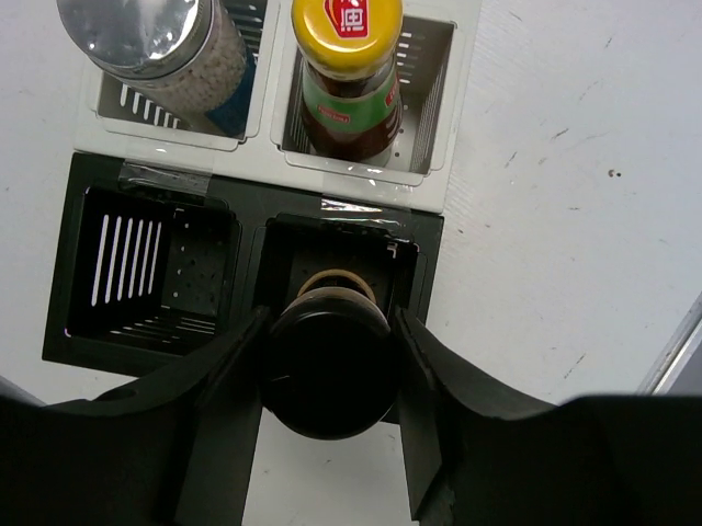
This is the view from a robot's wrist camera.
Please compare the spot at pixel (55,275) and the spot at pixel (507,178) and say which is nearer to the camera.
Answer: The closer one is the spot at pixel (55,275).
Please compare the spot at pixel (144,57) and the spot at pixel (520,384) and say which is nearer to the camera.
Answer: The closer one is the spot at pixel (144,57).
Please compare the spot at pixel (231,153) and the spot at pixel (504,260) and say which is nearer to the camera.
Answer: The closer one is the spot at pixel (231,153).
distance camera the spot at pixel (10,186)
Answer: I'd estimate 13.4 inches.
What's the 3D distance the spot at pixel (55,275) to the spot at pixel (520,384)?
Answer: It's about 12.9 inches.
